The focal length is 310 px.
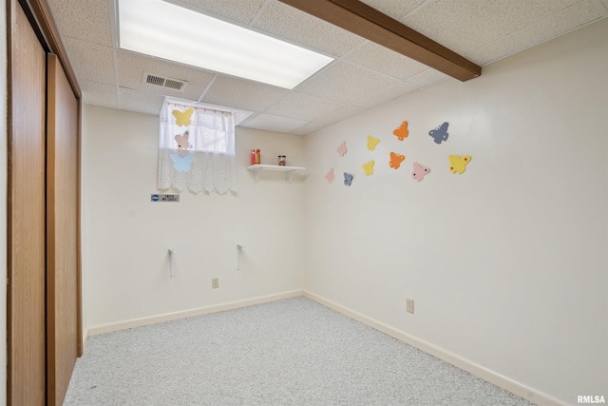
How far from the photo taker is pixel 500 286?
7.03 ft

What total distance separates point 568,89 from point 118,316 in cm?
410

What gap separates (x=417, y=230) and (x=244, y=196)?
82.5 inches

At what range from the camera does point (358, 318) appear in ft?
10.8

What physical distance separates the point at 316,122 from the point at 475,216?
2.05 meters

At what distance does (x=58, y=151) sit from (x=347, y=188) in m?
2.58

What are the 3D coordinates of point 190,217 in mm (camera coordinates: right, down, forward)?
(-1287, 162, 3477)

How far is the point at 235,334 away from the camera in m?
2.96

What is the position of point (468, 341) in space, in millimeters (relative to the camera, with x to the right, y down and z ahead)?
(1244, 1047, 2314)

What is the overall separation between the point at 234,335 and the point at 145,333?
875mm

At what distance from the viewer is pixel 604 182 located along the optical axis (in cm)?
168

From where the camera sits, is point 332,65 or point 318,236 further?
point 318,236

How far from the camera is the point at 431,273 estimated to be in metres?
2.59

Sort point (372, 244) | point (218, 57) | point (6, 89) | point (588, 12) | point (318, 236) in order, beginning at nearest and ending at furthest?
point (6, 89) → point (588, 12) → point (218, 57) → point (372, 244) → point (318, 236)

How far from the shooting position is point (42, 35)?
162 centimetres

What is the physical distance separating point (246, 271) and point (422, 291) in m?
2.10

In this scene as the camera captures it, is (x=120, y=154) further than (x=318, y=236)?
No

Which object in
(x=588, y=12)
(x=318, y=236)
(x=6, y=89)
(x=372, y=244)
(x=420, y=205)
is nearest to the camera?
(x=6, y=89)

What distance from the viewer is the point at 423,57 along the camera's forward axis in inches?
77.0

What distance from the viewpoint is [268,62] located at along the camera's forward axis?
2.31 meters

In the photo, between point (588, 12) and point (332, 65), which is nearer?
point (588, 12)

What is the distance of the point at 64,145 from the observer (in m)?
2.04

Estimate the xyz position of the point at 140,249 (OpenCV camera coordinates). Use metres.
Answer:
(-1.72, 0.49, 3.22)
